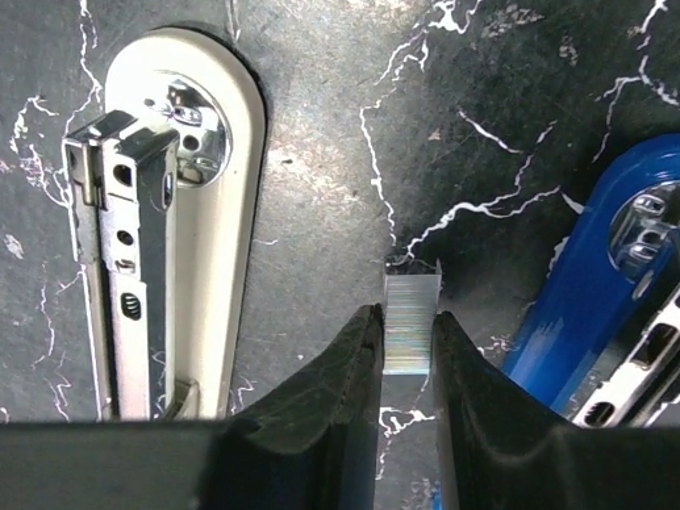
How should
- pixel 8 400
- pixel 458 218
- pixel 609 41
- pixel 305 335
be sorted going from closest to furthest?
pixel 609 41
pixel 458 218
pixel 305 335
pixel 8 400

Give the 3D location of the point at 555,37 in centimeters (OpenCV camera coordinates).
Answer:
(4.5, -4.5, 11.2)

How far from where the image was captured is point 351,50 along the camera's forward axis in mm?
125

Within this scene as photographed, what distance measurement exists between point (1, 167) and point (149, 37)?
6.9 cm

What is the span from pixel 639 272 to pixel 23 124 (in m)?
0.159

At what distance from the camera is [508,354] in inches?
6.17

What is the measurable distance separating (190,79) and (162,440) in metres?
0.110

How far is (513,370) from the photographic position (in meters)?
0.153

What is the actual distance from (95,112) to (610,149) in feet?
0.415

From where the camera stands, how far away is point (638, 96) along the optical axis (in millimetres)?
113

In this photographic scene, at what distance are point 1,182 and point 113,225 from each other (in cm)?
6.2

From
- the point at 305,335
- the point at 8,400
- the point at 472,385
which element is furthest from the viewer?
the point at 8,400

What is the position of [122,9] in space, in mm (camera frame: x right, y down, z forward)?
(-49, -56, 135)

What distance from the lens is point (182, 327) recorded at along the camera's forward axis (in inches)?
6.42

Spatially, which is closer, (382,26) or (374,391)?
(374,391)

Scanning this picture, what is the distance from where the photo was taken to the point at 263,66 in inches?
5.22

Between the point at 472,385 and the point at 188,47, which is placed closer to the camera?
the point at 472,385

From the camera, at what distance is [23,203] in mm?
174

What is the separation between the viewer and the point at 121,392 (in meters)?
0.165

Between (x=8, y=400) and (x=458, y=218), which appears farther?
(x=8, y=400)

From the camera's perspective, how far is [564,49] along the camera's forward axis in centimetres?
11.2

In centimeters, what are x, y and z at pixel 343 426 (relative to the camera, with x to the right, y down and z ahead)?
(0.1, 2.2, 7.3)
